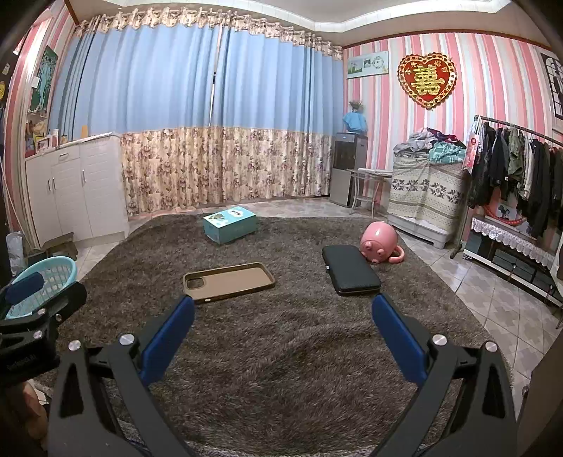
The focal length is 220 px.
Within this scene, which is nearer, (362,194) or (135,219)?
(135,219)

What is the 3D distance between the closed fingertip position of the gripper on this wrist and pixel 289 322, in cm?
16.8

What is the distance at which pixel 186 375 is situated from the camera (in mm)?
178

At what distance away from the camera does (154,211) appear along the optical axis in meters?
2.15

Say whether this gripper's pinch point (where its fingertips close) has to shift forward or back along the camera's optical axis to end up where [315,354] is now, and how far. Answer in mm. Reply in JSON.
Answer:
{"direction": "forward", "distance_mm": 88}

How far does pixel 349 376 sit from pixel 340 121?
3.37m

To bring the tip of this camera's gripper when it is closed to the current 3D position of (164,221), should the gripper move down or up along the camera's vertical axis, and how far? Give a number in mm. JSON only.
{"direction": "up", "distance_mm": 64}

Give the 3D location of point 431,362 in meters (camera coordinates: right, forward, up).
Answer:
(0.053, 0.052, -0.046)

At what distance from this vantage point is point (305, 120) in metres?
2.67

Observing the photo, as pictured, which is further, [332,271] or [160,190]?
[160,190]

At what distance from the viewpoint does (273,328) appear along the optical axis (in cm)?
25.9

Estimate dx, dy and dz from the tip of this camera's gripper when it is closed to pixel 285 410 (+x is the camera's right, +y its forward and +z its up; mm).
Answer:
(2, 22, -130)

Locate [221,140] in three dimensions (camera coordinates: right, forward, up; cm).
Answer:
(-68.4, 226.6, 103.6)

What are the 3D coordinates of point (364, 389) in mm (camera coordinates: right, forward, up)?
(87, 171, -166)

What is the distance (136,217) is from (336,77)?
10.982 feet

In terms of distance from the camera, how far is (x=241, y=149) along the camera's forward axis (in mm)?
2441

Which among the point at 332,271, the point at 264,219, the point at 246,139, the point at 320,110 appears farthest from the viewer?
the point at 320,110

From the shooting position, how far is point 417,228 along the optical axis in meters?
1.85

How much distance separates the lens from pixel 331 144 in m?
2.97

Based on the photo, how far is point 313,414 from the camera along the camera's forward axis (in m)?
0.15

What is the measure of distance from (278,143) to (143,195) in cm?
177.4

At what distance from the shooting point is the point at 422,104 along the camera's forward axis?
185.9 cm

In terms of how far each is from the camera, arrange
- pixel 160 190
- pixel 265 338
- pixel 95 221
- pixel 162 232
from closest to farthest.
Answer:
1. pixel 265 338
2. pixel 162 232
3. pixel 95 221
4. pixel 160 190

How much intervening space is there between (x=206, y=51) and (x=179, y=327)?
276.7 centimetres

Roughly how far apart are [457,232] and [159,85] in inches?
138.27

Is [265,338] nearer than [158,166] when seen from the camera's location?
Yes

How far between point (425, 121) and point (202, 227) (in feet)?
8.76
